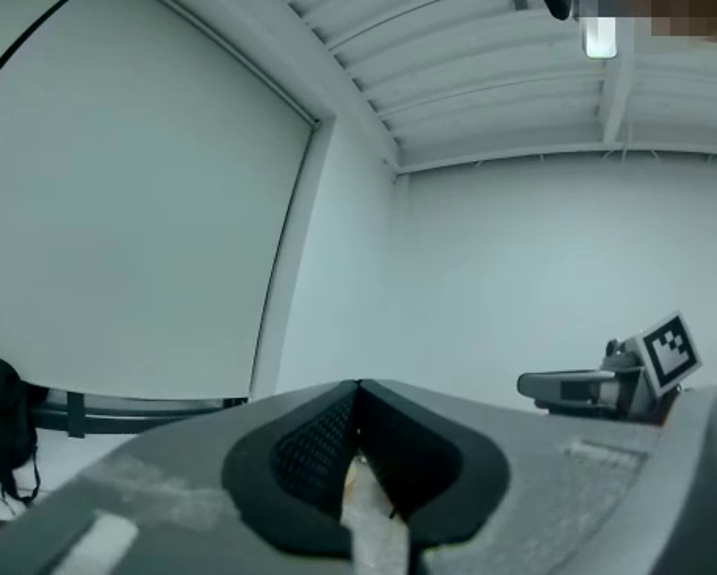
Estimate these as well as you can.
<question>Tell me the distance from the viewpoint to the point at (x=396, y=112). [feet] Leave out the unit.</question>
<answer>5.3</answer>
<question>Tell me the distance from the viewpoint to the point at (x=309, y=278). [feet] Leave out the unit.</question>
<answer>4.4</answer>
<question>Tell me the distance from the viewpoint to the point at (x=545, y=165). [feet] Leave out the unit.</question>
<answer>4.9</answer>
<question>Tell me the distance from the viewpoint to the point at (x=237, y=260). [feet] Leave out the unit.</question>
<answer>3.8</answer>
